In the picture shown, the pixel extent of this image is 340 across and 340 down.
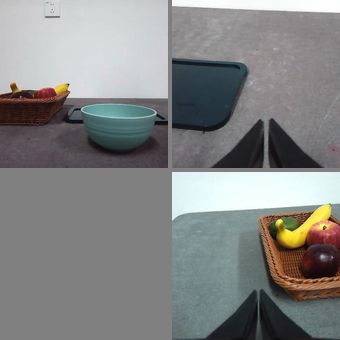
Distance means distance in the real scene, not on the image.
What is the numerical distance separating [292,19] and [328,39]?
0.506ft

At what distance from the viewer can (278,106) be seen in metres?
0.311

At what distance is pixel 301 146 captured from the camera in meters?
0.254

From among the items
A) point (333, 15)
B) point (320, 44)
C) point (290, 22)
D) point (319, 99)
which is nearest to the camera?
point (319, 99)

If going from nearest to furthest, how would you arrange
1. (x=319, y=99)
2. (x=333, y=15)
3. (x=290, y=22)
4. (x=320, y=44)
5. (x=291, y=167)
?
1. (x=291, y=167)
2. (x=319, y=99)
3. (x=320, y=44)
4. (x=290, y=22)
5. (x=333, y=15)

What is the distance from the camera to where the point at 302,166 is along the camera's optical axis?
76 mm

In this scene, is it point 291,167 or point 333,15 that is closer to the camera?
point 291,167

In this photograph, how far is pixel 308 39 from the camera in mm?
500

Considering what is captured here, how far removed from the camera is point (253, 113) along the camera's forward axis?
0.989 ft

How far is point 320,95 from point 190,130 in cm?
19.4

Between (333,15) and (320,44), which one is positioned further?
(333,15)

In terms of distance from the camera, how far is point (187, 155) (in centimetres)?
24.9

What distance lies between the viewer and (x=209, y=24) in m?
0.591

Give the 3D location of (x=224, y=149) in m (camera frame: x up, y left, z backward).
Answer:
(-0.076, 0.036, -0.254)

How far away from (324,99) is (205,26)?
39.5cm

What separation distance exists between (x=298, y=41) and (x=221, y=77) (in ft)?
0.714

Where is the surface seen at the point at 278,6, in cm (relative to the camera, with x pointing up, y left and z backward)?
(24.6, -7.3, -66.7)

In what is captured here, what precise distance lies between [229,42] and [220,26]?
10.9cm

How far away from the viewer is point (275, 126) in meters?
0.109

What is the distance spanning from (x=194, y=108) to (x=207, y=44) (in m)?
0.219

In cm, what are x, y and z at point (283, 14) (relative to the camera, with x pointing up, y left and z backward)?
(21.9, -8.7, -65.8)

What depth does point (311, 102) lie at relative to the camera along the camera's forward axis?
0.316 m

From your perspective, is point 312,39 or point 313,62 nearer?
point 313,62
